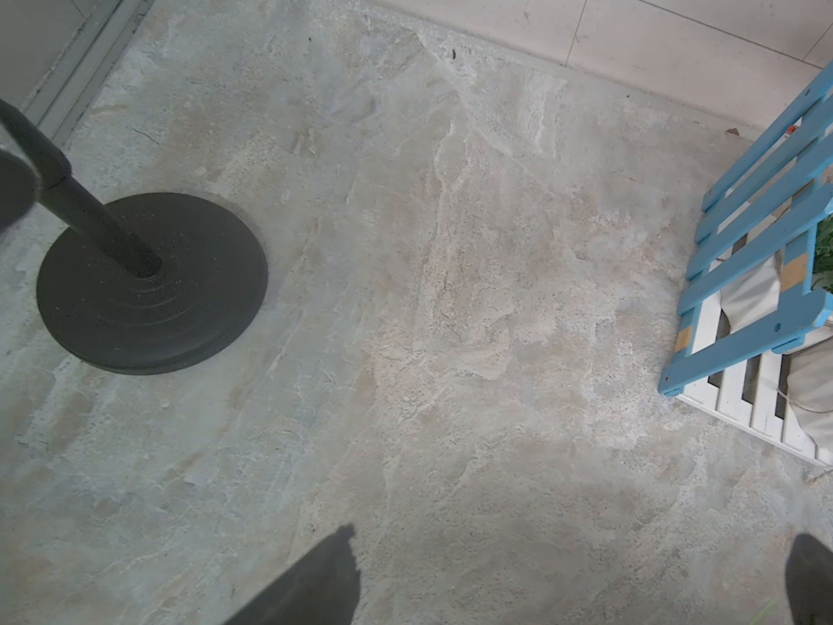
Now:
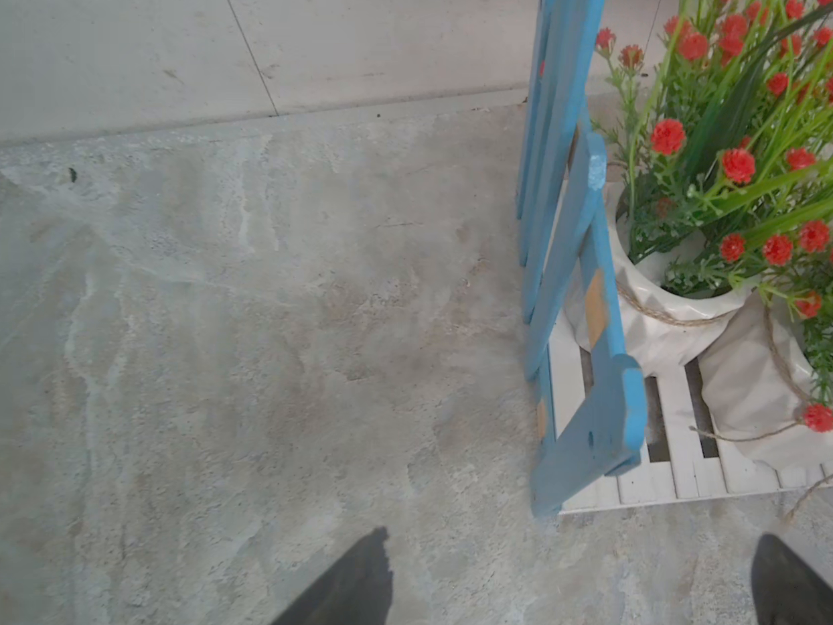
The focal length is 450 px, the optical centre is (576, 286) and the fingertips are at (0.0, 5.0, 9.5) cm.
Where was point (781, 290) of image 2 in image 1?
out of view
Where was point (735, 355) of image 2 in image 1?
[826, 357]
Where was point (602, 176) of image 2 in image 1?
[832, 209]
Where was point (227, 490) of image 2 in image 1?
[500, 282]
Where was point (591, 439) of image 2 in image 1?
[778, 327]
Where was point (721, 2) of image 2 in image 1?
out of view
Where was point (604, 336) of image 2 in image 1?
[798, 286]
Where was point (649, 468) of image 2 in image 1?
[738, 401]
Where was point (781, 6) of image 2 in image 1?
out of view
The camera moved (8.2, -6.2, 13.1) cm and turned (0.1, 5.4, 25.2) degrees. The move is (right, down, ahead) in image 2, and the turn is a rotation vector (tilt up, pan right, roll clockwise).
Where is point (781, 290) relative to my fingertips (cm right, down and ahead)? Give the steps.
Same point in image 1: out of view, so can't triangulate
Depth: about 16.8 cm
Right of the camera = (x - centre x) * depth / focal length = (781 - 576) * 16.8 / 450 = 7.7 cm
Down from the camera = (y - centre y) * depth / focal length = (290 - 286) * 16.8 / 450 = 0.1 cm
From the fingertips = (right, down, depth) - fingertips = (7.7, 0.1, 16.8) - (0.0, 5.0, 9.5) = (7.7, -4.9, 7.3) cm
Would the fingertips close on that exact spot? no
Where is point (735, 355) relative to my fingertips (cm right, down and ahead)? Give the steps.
Same point in image 1: (826, 357)
Lens distortion: small
Without the rotation = (826, 357) rotated by (-0.1, -5.4, -25.2) degrees = (780, 255)
Shift in y = 255 - 355 = -100 px
Pixels from centre = 255 - 286 = -31 px
Depth = (focal length * move down - pixels from centre * move ahead) / shift = (450 * (-6.2) - (-31) * 13.1) / (-100) = (-2790 - (-406.1)) / (-100) = -2383.9 / (-100) = 23.8 cm
Right of the camera: about 8.5 cm
Down from the camera: about 3.4 cm
From the fingertips = (right, down, depth) - fingertips = (8.5, 3.4, 23.8) - (0.0, 5.0, 9.5) = (8.5, -1.6, 14.3) cm
Would the fingertips close on that exact spot? no
